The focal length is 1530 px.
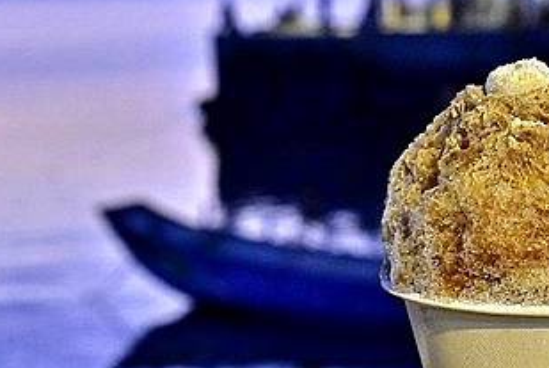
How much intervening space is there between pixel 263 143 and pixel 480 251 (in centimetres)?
2373

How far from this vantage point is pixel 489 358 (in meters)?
0.90

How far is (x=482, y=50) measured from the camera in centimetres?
2137

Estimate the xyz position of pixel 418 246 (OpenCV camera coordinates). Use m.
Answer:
(0.09, 0.04, 0.91)

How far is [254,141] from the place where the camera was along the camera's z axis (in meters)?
24.8

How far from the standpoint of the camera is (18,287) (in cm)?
1584

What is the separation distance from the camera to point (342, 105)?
919 inches

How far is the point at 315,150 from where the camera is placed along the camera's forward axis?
2415 cm

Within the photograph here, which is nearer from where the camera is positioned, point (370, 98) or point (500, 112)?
point (500, 112)

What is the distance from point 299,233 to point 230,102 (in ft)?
21.9

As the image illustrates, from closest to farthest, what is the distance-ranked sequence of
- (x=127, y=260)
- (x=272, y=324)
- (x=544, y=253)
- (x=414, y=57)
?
1. (x=544, y=253)
2. (x=272, y=324)
3. (x=127, y=260)
4. (x=414, y=57)

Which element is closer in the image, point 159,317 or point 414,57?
point 159,317

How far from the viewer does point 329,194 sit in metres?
21.0

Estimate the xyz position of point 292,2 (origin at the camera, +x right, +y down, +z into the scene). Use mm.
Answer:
(299, -3064, 25842)

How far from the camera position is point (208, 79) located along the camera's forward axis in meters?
38.1

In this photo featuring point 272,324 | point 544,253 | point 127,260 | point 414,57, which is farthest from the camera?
point 414,57

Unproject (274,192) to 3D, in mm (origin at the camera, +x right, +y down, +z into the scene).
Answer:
(1, 124, 21470)

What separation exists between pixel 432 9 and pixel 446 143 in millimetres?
24147

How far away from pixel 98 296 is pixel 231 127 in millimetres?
9381

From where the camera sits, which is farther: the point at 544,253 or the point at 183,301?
the point at 183,301

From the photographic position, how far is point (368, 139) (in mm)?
24447

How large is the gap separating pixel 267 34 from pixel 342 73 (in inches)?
52.8

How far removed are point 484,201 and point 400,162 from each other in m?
0.11
